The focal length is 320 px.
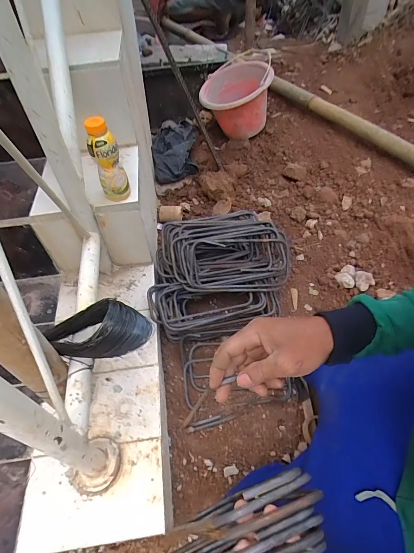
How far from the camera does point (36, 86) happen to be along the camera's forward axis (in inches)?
20.56

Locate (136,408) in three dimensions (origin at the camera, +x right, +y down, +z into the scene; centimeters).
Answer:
(-14.4, 27.0, 66.3)

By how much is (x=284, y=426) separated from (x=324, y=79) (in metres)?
1.462

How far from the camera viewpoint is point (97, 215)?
745mm

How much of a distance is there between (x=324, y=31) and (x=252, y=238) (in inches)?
64.61

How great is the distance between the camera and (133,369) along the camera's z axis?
0.713 metres

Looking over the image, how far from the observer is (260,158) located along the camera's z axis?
4.099ft

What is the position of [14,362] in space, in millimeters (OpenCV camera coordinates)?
(-272, 121, 457)

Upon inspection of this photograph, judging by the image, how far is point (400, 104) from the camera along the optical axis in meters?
1.265

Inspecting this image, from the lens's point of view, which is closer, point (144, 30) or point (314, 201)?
point (314, 201)

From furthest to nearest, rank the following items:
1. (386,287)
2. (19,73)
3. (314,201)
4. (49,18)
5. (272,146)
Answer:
(272,146) → (314,201) → (386,287) → (49,18) → (19,73)

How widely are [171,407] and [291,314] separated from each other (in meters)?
0.397

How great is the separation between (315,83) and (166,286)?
1.249 m

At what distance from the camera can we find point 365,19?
1.523 meters

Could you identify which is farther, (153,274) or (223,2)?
(223,2)

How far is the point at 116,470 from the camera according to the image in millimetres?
594

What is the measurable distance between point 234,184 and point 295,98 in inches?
22.47

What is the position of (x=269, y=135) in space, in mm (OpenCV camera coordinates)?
(255, -574, 1322)

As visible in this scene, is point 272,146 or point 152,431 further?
point 272,146

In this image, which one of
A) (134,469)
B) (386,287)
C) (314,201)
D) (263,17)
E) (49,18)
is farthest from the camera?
(263,17)

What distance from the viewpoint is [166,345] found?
0.803 metres

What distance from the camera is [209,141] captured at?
4.091 feet

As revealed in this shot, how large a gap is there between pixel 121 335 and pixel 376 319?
353 mm
